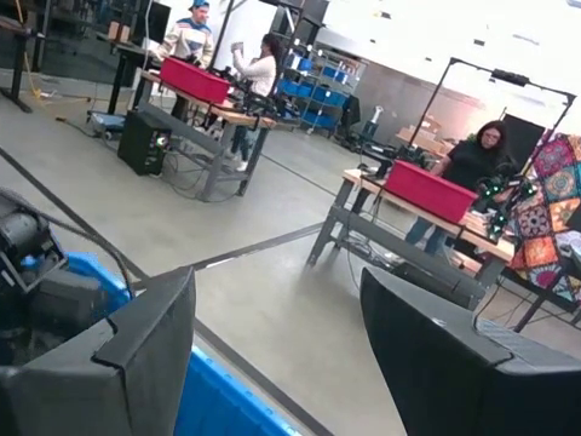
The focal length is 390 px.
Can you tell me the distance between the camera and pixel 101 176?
3.290 meters

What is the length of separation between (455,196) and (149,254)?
6.854 ft

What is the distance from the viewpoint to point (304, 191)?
5115mm

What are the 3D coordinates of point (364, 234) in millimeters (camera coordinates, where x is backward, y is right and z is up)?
(-3209, 580, -129)

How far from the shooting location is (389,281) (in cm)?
9.8

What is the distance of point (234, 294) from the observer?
2585mm

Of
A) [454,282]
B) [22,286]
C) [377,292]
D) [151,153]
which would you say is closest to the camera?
[377,292]

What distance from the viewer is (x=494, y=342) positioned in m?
0.070

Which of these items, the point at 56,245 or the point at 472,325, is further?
the point at 56,245

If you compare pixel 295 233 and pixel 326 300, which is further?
pixel 295 233

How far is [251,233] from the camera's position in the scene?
3485mm

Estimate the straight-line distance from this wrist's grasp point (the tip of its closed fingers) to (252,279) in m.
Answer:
2.772

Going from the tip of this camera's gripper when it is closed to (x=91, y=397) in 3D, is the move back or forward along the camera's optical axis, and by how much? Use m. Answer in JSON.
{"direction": "back", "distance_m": 0.065}

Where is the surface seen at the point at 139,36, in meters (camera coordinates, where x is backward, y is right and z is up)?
(-4.260, -1.701, 2.042)

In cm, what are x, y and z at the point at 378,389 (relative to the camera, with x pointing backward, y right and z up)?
(-233.3, 50.0, -99.0)

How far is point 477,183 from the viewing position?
3060mm

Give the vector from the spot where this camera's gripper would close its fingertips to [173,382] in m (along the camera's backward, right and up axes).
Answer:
(0.030, -0.023, -0.016)

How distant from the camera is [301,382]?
2.139m

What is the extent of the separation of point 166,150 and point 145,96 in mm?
890

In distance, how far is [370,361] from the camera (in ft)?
8.366

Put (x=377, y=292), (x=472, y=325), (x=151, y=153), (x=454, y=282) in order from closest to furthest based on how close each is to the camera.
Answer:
(x=472, y=325) → (x=377, y=292) → (x=454, y=282) → (x=151, y=153)

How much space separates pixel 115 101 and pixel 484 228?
163.24 inches

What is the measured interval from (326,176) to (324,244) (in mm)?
2664

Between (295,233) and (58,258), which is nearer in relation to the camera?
(58,258)

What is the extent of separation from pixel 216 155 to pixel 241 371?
208.6 cm

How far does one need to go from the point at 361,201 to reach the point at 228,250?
1.234 meters

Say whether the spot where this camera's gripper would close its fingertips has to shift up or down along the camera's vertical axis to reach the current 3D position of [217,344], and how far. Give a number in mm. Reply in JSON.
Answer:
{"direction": "down", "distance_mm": 670}
